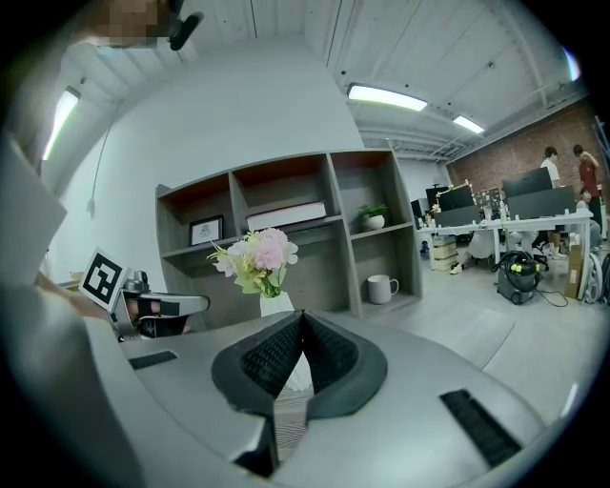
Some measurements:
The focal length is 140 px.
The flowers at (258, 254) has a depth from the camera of 175 millimetres.
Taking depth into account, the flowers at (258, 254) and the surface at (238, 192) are 358 millimetres apart.
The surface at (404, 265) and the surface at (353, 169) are 447 millimetres apart.
